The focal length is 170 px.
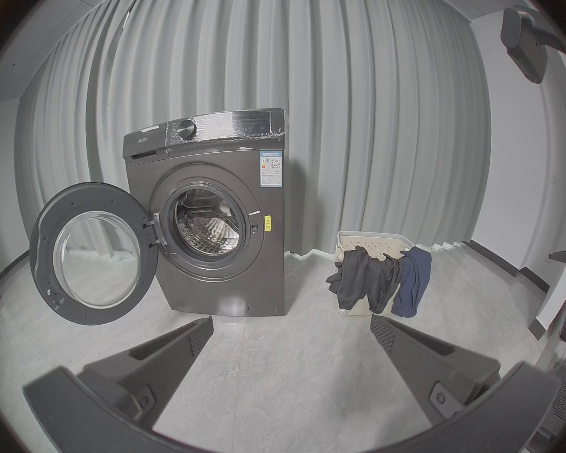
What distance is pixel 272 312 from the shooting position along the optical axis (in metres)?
0.711

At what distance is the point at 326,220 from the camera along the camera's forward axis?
1.193m

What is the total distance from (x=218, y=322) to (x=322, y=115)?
133.2 cm

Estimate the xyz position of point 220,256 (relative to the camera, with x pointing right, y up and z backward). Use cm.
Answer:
(-25.1, -11.7, -64.4)

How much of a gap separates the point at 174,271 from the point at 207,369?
0.414 m

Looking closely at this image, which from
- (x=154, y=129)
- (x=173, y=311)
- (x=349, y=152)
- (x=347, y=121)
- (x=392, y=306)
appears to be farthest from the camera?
(x=349, y=152)

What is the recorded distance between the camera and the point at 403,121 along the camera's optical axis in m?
0.948

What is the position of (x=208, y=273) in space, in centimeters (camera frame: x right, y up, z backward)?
(-29.9, -18.4, -62.6)

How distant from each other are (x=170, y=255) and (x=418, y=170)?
1722 millimetres

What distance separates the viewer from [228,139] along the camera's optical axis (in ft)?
1.494

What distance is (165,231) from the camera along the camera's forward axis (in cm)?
56.5

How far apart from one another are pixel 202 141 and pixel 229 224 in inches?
18.57

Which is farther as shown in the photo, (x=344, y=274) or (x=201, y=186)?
(x=344, y=274)

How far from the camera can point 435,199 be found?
1153 mm

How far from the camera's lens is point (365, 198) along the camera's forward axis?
112.9 centimetres

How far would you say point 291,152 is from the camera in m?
1.038

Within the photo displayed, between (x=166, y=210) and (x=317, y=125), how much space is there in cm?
95.8

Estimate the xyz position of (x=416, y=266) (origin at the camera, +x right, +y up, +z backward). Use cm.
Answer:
(51.5, -14.9, -52.9)

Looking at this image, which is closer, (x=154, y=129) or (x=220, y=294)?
(x=154, y=129)

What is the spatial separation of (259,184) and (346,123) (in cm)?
79.0

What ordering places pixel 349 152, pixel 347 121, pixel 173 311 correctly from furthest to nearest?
pixel 349 152 → pixel 347 121 → pixel 173 311

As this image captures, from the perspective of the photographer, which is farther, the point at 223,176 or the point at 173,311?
the point at 173,311

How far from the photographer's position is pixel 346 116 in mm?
890
